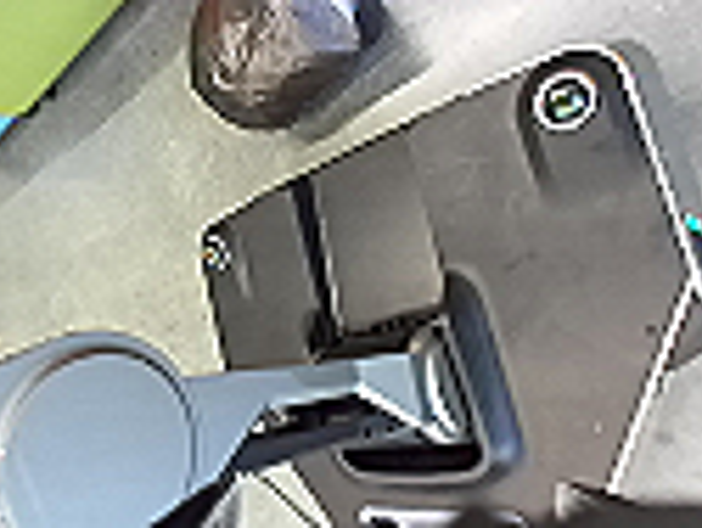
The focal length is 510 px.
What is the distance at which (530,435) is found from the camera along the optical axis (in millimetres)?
528

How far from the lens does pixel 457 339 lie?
1.774ft

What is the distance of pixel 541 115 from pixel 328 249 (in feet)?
1.106

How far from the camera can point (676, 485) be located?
0.758m

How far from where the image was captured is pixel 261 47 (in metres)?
0.785

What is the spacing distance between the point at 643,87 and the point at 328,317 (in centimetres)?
44.8

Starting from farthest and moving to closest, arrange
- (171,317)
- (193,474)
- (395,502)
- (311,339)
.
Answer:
1. (171,317)
2. (311,339)
3. (395,502)
4. (193,474)

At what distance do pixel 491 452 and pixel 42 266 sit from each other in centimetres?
165.9

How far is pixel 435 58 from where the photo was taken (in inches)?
32.56

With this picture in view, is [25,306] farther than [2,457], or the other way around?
[25,306]

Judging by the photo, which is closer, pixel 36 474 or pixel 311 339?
pixel 36 474

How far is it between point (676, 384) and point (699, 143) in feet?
1.094

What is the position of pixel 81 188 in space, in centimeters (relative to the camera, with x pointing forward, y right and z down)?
(146.2, -79.4, -22.4)

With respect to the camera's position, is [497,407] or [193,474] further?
[497,407]

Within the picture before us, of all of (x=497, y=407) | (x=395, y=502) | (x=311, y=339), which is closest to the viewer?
(x=497, y=407)

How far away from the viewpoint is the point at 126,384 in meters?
0.266

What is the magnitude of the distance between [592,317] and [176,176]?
1.015m

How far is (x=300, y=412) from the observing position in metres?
0.468

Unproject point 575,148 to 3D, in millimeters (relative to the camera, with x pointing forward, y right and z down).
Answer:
(498, 216, -111)

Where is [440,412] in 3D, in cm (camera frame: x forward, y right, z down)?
(51.3, 8.9, 15.0)

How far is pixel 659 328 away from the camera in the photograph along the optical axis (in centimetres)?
46.4

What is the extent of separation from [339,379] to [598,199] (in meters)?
0.296

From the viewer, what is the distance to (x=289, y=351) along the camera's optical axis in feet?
2.413
